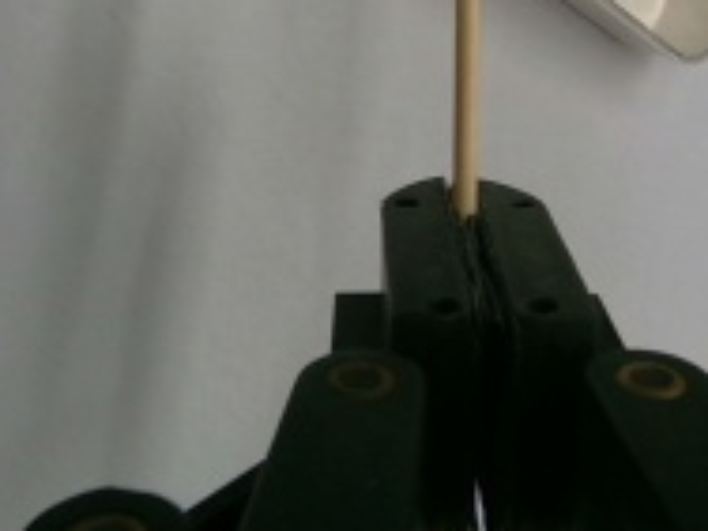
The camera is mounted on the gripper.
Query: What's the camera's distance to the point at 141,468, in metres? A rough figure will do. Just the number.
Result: 0.13
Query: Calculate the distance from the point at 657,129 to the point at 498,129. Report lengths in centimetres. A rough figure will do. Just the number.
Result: 8
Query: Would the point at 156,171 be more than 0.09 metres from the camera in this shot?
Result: Yes.
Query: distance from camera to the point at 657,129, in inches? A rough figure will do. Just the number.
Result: 10
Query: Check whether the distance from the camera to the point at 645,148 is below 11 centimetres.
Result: No.
